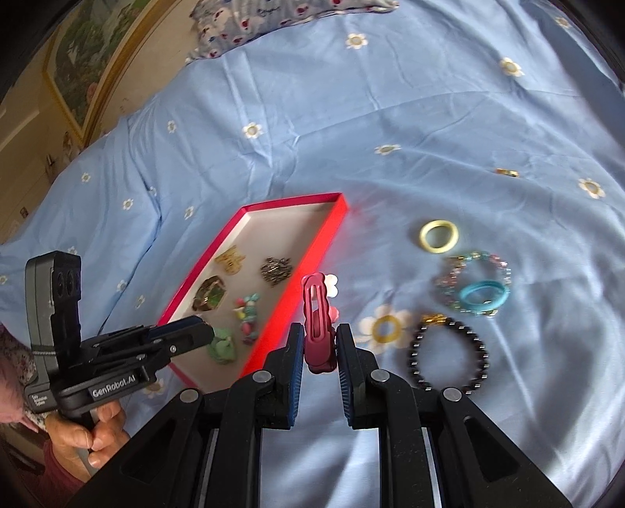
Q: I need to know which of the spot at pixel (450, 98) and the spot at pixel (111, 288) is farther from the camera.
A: the spot at pixel (111, 288)
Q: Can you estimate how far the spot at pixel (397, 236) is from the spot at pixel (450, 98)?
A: 32.2cm
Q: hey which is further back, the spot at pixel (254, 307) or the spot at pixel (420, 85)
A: the spot at pixel (420, 85)
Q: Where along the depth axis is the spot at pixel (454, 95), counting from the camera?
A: 29.8cm
